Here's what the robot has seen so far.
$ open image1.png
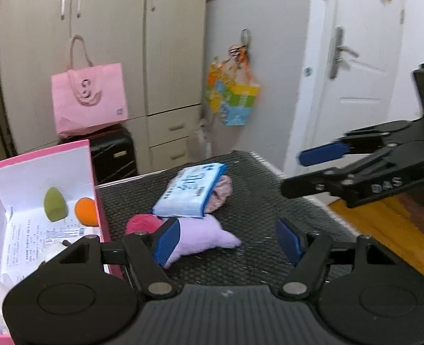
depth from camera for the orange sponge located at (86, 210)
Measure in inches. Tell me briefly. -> Close to 12 in.
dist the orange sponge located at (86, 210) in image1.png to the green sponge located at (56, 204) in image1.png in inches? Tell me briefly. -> ~3 in
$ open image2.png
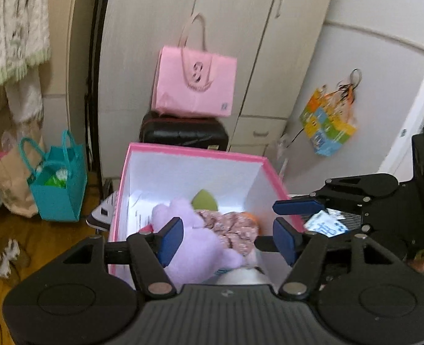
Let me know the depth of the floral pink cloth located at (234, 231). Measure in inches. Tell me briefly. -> Looks like 12 in.
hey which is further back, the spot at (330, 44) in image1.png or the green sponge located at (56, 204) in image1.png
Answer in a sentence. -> It's the spot at (330, 44) in image1.png.
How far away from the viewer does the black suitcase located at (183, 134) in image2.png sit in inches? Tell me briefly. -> 34 in.
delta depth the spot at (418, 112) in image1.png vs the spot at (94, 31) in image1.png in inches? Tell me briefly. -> Estimated 9 in.
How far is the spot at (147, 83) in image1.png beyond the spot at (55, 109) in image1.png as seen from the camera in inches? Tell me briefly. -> Looks like 13 in.
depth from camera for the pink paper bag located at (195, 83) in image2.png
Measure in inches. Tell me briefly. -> Roughly 34 in from the viewpoint.
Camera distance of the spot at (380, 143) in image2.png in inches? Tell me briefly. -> Depth: 29 in.
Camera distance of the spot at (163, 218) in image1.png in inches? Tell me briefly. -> 13 in, roughly.
